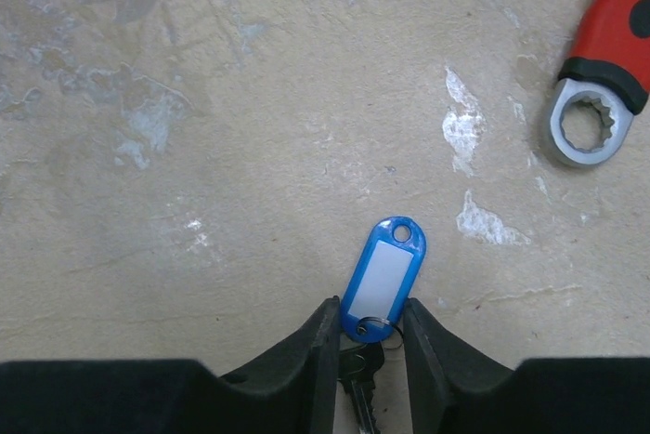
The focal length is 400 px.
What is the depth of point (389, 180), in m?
0.16
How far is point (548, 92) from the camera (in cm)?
15.8
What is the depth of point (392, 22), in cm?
16.0
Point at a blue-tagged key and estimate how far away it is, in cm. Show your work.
Pixel: (394, 253)
Endpoints: (358, 340), (407, 218)
Span in pixels = √((407 − 358)² + (340 − 218)²) = 131 px
Real span ≈ 4.9 cm
Depth = focal length × real span ÷ span in pixels = 400 × 4.9 ÷ 131 = 15.0 cm
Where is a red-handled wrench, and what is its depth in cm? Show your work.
Pixel: (631, 30)
Endpoints: (571, 50), (649, 91)
Span in pixels = √((649 − 571)² + (91 − 50)²) = 88 px
Real span ≈ 3.2 cm
Depth = focal length × real span ÷ span in pixels = 400 × 3.2 ÷ 88 = 14.5 cm
